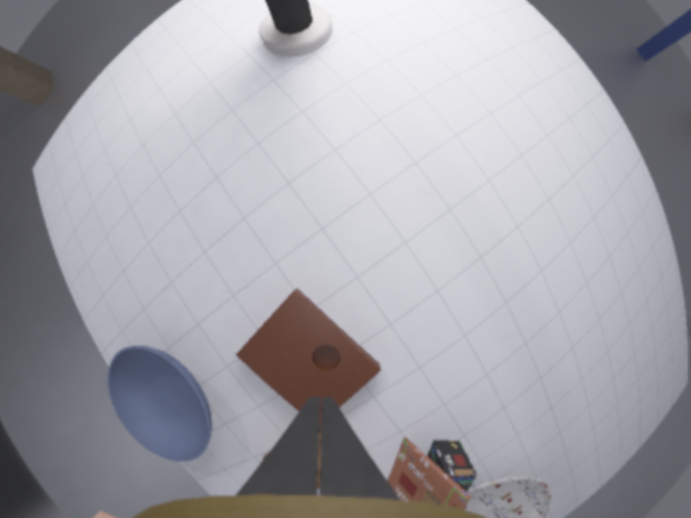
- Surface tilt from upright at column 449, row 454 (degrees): 0 deg
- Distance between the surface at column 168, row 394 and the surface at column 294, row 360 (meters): 0.190 m
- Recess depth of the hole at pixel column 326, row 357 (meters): 0.010 m
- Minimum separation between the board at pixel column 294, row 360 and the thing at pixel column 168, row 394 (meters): 0.056 m
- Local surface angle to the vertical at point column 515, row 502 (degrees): 90 deg
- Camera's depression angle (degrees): 88 deg
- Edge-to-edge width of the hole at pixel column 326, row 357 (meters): 0.028 m
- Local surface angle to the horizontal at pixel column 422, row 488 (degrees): 63 deg
